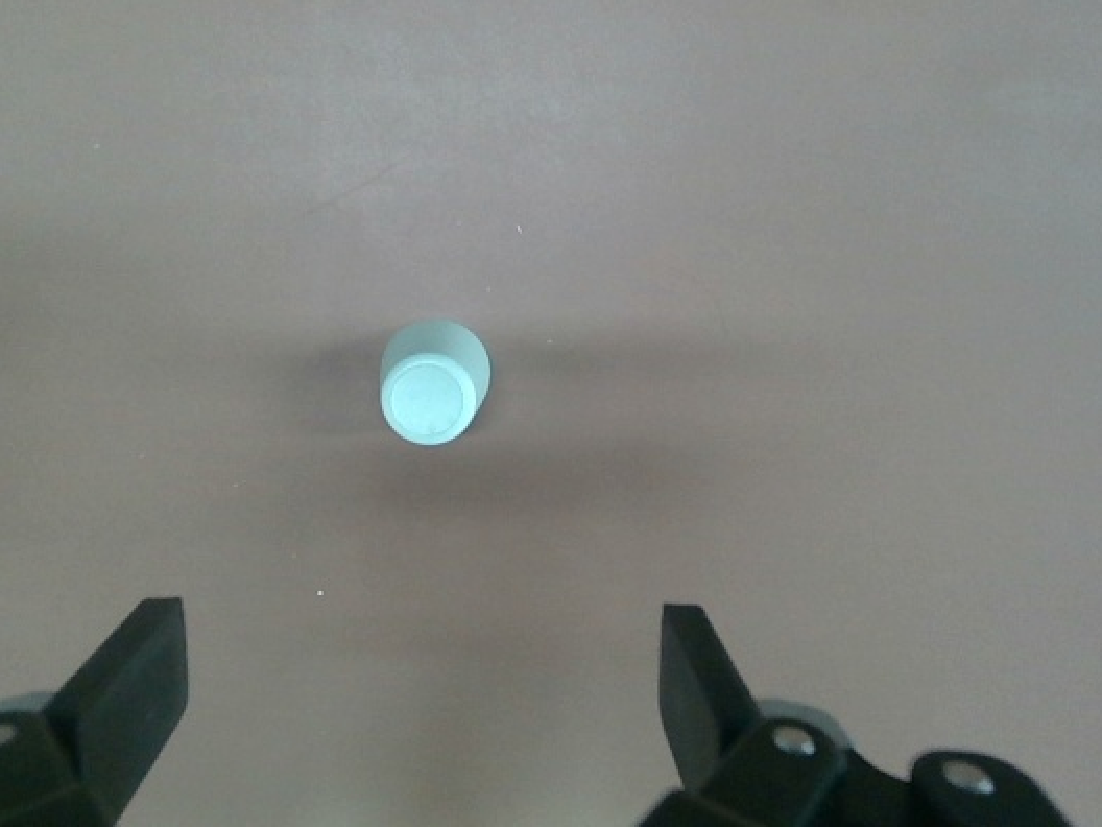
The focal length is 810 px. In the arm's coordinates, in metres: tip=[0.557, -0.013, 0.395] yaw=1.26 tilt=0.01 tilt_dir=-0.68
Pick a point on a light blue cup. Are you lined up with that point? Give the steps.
Light blue cup: at (435, 362)
Spot straight below the gripper: (463, 363)
Offset right in the image ≈ -0.017 m
Offset up in the image ≈ 0.003 m
Image right, in the arm's axes = (cos(yaw), sin(yaw)) = (cos(1.26), sin(1.26)) = (0.306, 0.952)
Image up, in the arm's axes = (-sin(yaw), cos(yaw)) = (-0.952, 0.306)
Move = offset right · image right + offset up · image up = -0.017 · (0.306, 0.952) + 0.003 · (-0.952, 0.306) = (-0.008, -0.015) m
Goal = tip + move = (0.557, -0.013) + (-0.008, -0.015) = (0.549, -0.028) m
Length of the move = √((-0.008)² + (-0.015)²) = 0.017 m
Lined up (within 0.02 m)? 0.017 < 0.02, so yes
